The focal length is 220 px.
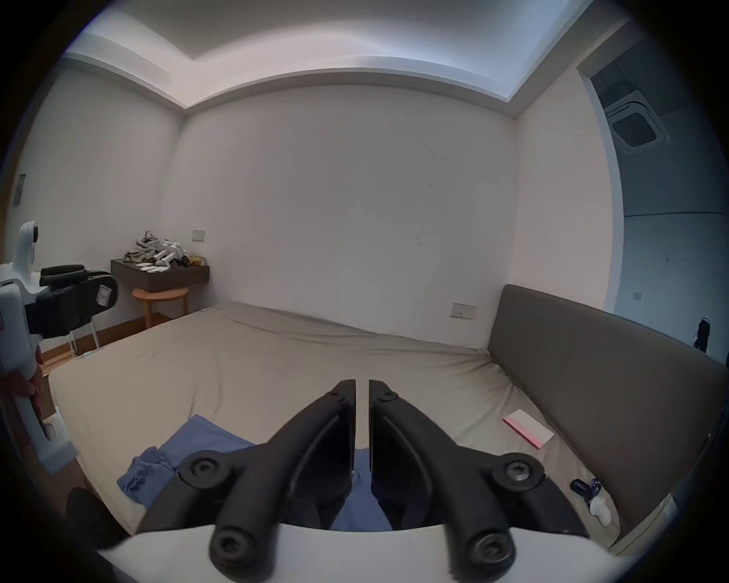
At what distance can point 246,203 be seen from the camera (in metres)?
1.389

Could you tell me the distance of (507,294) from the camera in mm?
1192

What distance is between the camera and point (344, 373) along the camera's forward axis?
0.887 m

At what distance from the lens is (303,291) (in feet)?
4.753

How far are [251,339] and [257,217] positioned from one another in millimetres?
905

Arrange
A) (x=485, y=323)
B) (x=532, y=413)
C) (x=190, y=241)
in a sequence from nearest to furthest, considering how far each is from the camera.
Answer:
(x=532, y=413), (x=485, y=323), (x=190, y=241)

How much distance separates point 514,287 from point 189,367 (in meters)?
1.728

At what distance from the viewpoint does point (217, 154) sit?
1339mm

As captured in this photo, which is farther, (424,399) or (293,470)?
(424,399)

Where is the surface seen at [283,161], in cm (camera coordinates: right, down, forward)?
(-59.5, -95.1, 131.5)

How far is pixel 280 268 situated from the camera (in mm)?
1441

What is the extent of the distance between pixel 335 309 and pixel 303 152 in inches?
45.21

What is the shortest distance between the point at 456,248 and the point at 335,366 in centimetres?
103.1

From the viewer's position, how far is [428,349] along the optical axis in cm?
126.8

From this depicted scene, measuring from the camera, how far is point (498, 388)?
2.845ft

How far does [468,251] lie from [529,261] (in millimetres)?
414

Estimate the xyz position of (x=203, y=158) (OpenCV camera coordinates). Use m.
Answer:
(-1.479, -1.220, 1.355)

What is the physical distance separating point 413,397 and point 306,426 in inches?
32.76

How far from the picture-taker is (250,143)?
130.5 centimetres

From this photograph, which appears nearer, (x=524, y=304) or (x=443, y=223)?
(x=524, y=304)

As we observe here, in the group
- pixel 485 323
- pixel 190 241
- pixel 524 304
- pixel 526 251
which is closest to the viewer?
pixel 524 304

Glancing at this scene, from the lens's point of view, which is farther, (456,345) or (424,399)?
(456,345)

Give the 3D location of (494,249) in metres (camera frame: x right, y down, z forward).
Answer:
(0.885, -0.287, 1.276)
